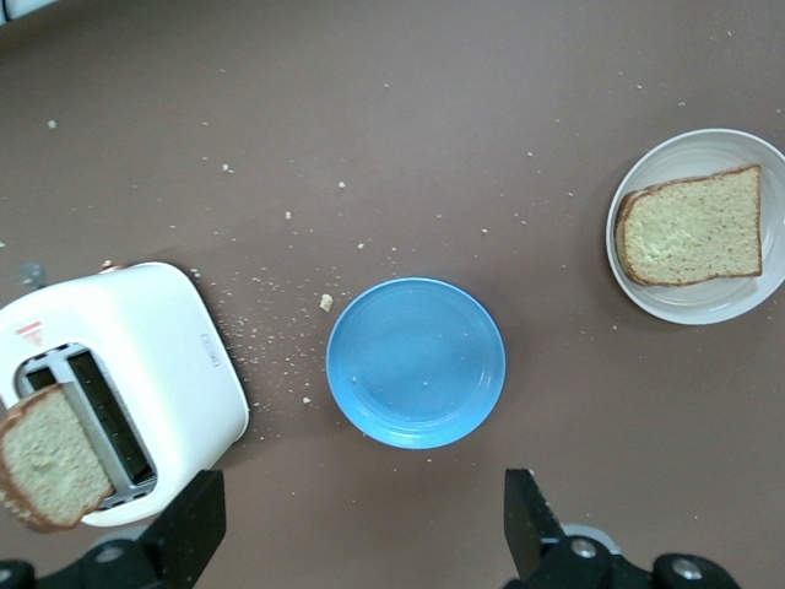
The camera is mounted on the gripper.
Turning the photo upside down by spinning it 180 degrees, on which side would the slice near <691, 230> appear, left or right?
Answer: left
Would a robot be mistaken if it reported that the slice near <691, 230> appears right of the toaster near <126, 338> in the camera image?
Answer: no
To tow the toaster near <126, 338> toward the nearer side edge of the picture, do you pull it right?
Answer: no
